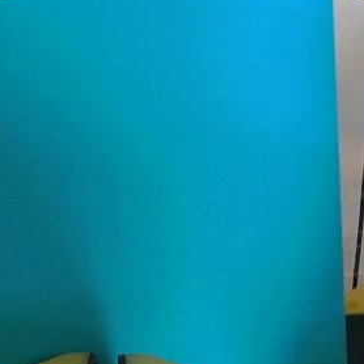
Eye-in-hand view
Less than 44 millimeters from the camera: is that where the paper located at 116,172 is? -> no
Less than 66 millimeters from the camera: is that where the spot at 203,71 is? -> no
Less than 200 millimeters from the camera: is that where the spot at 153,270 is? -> yes
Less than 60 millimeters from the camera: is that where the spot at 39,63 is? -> no
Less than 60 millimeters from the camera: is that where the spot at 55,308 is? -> no
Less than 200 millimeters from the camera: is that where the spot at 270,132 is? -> yes
